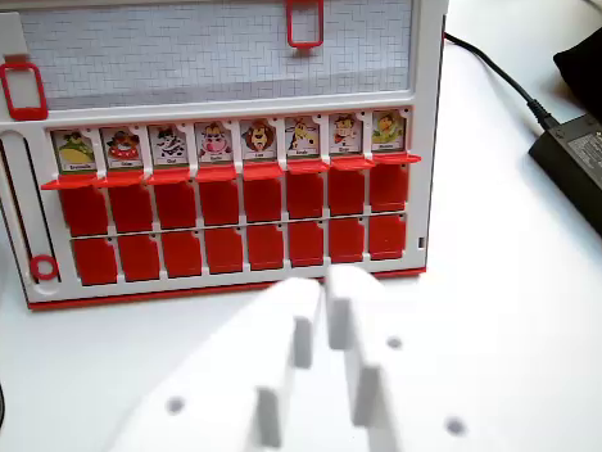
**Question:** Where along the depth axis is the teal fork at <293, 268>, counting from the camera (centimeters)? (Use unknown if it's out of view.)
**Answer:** unknown

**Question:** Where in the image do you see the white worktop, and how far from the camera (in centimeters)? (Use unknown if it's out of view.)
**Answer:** <529, 329>, 34.8 cm

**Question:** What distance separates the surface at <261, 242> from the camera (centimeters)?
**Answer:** 33.1 cm

